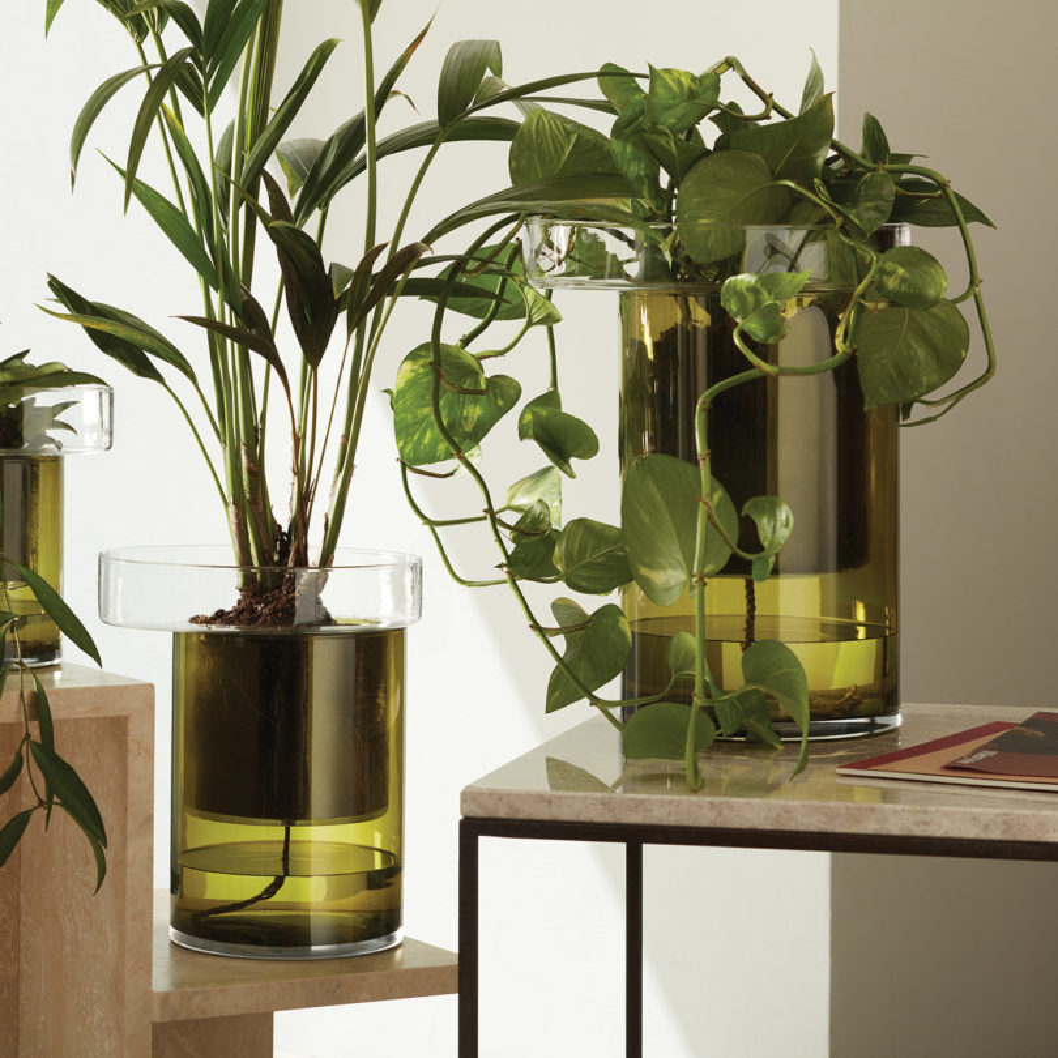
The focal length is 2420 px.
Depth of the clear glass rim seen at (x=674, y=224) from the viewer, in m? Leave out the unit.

1.39

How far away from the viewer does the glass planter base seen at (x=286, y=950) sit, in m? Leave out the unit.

1.75

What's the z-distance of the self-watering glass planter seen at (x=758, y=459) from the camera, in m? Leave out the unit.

1.43

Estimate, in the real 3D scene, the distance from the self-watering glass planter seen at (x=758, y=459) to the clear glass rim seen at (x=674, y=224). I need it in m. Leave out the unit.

0.15

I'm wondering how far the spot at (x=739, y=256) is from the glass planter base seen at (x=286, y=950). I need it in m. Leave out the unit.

0.66

